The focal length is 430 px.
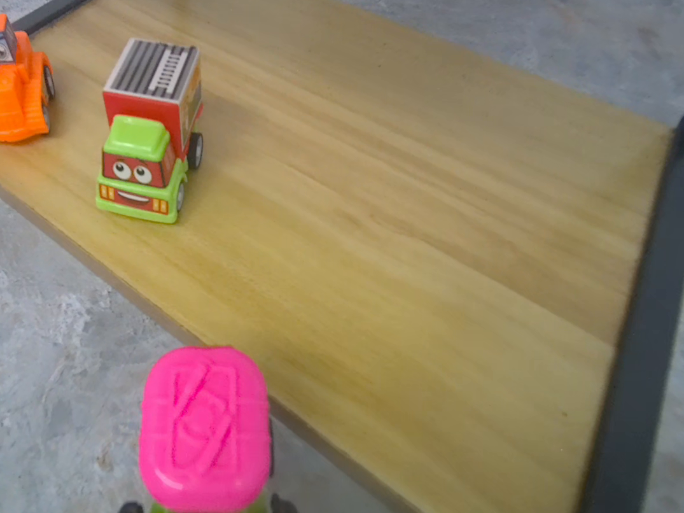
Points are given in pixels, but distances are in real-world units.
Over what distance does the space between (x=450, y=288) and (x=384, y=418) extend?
0.05m

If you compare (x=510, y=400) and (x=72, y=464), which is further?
(x=510, y=400)

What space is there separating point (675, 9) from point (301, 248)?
0.29 meters

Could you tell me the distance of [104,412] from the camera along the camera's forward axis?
0.378ft

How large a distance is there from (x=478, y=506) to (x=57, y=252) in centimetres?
15.3

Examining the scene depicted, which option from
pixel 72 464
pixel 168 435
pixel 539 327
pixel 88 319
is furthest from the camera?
pixel 539 327

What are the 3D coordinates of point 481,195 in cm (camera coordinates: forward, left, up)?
(19.0, -4.9, 2.1)

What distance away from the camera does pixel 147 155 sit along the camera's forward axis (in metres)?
0.13

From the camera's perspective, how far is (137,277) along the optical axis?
0.13 metres

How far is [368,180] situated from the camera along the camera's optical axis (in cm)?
18.1

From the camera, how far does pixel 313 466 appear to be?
0.13 metres

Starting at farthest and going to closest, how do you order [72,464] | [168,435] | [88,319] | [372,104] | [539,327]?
[372,104] > [539,327] > [88,319] > [72,464] > [168,435]

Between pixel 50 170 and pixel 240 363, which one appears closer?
pixel 240 363

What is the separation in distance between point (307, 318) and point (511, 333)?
0.06m

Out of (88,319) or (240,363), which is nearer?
(240,363)

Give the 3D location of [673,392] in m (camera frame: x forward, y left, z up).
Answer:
(0.173, -0.099, -0.041)

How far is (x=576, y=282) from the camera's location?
0.17 metres

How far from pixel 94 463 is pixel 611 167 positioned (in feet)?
0.72

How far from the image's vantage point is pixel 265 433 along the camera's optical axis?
7.8cm

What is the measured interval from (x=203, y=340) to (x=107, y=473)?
1.80 inches

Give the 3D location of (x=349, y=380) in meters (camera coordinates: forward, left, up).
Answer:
(0.132, -0.001, -0.035)

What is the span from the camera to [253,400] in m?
0.08

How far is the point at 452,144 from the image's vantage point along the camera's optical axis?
0.667 ft
